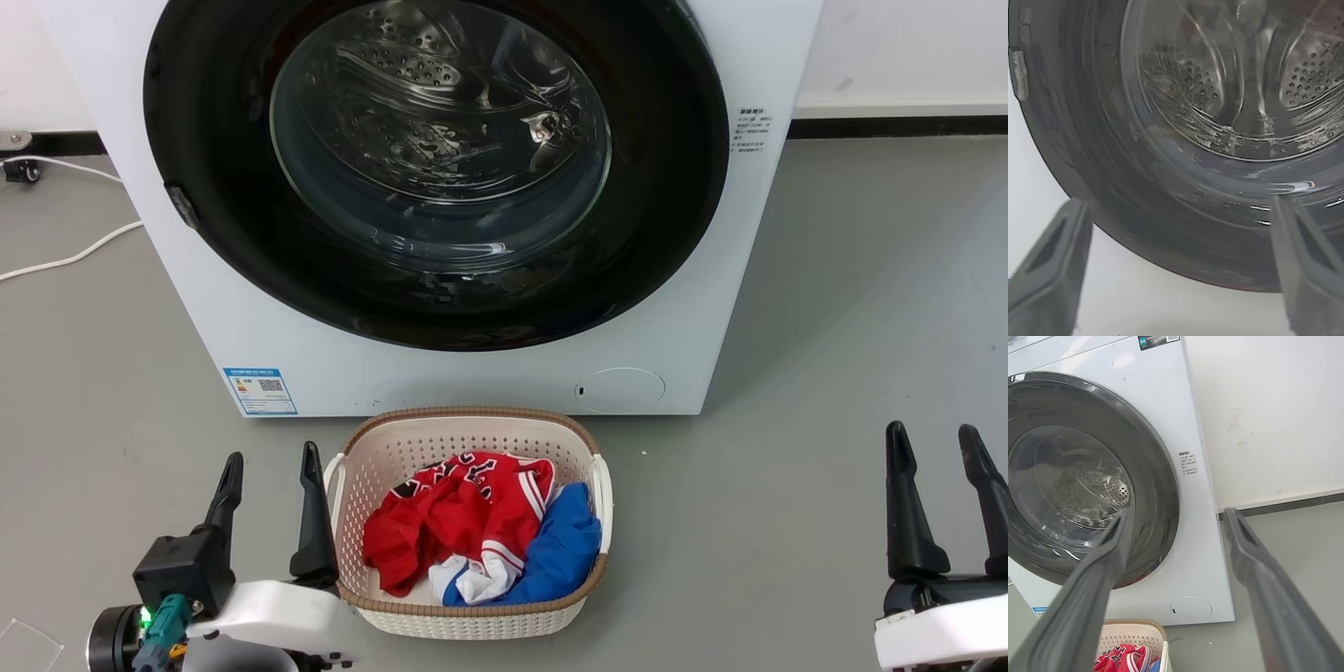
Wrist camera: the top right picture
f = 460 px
Input: Find the distance between pixel (1072, 178) and the camera.
Output: 0.476 meters
Input: Find the distance between pixel (1331, 207) and the camera.
Output: 0.485 meters
Input: Find the distance between pixel (1275, 136) and the camera.
Output: 0.516 meters
